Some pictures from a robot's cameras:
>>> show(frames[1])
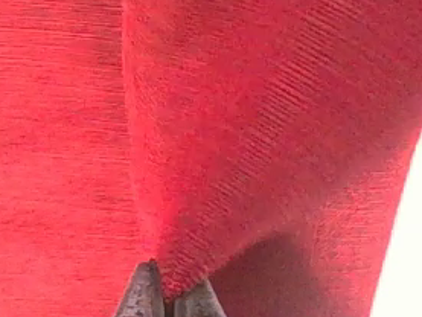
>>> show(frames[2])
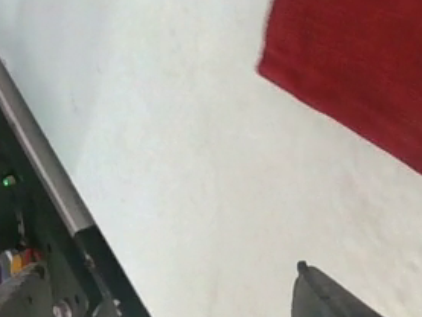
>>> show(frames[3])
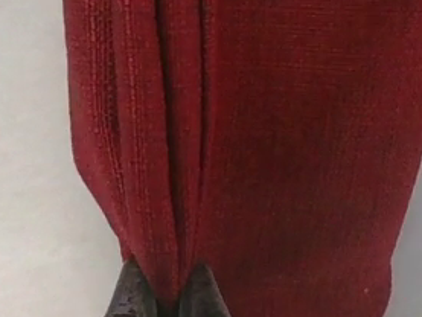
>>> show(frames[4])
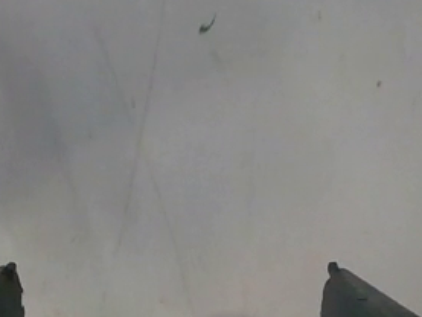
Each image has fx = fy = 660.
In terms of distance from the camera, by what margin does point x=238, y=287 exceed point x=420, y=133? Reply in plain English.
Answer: Around 56 mm, I think.
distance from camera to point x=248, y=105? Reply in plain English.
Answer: Depth: 348 mm.
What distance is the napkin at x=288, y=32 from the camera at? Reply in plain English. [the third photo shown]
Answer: Roughly 147 mm from the viewpoint.
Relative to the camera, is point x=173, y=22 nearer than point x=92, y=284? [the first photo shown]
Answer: Yes
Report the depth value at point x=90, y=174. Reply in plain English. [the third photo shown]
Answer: 145 mm.
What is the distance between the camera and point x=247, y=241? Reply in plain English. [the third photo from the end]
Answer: Approximately 278 mm.
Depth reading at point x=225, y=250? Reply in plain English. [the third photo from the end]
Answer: 293 mm or so.
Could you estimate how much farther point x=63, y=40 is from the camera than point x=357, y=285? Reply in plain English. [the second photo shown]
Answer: By about 122 mm.
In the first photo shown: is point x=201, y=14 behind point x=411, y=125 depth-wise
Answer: No
